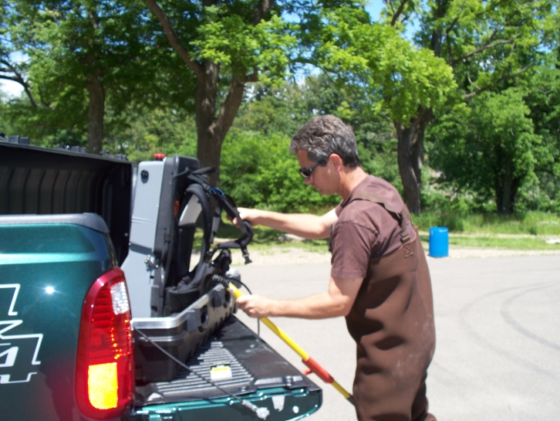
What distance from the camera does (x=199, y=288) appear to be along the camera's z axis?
3.39m

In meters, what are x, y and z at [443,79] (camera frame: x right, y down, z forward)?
(4.24, -3.37, 15.03)

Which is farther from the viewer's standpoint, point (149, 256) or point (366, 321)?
point (149, 256)

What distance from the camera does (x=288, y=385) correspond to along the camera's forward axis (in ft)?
9.05

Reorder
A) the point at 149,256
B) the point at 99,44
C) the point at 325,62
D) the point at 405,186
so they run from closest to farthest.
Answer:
the point at 149,256 → the point at 325,62 → the point at 99,44 → the point at 405,186

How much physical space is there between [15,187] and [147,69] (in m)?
15.9

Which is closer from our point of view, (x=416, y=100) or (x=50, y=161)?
(x=50, y=161)

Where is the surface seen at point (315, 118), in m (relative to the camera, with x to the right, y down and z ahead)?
(0.17, -0.43, 2.76)

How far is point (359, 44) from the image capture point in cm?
1386

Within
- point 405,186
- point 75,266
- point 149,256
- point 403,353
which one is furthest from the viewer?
point 405,186

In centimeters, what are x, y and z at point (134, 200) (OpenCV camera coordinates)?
(-88, -6, 355)

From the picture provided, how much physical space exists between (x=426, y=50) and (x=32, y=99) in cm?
1490

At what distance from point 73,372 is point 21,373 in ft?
0.54

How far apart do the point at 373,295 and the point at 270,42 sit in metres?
11.5

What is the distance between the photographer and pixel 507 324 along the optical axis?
705 centimetres

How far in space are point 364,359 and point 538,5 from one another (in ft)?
67.6

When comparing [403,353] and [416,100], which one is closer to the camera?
[403,353]

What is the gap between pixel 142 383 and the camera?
280cm

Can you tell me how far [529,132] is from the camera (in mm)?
23050

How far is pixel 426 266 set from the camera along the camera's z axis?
9.17 feet

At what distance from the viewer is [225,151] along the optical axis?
23252 mm

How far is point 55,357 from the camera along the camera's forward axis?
6.64ft

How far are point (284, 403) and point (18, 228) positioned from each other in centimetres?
141
